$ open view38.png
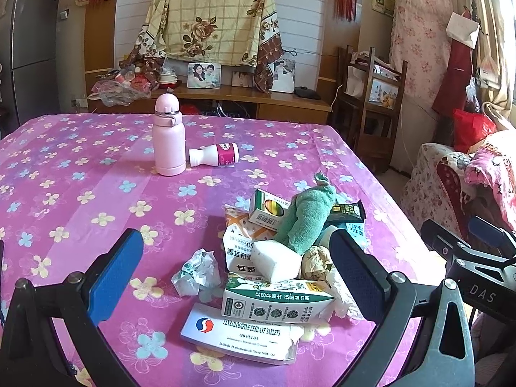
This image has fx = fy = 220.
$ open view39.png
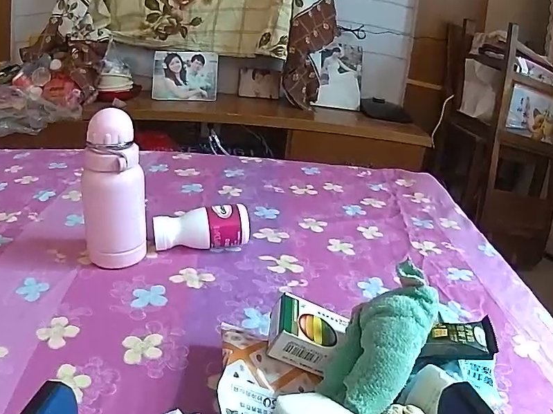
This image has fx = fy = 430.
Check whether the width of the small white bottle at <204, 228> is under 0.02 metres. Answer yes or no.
no
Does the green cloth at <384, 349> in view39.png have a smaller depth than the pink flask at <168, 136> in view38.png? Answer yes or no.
yes
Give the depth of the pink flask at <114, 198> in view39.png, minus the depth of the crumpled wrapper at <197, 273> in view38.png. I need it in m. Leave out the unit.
0.174
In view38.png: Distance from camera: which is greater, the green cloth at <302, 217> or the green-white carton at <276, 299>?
green cloth
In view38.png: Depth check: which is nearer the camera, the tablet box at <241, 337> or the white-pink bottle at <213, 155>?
tablet box
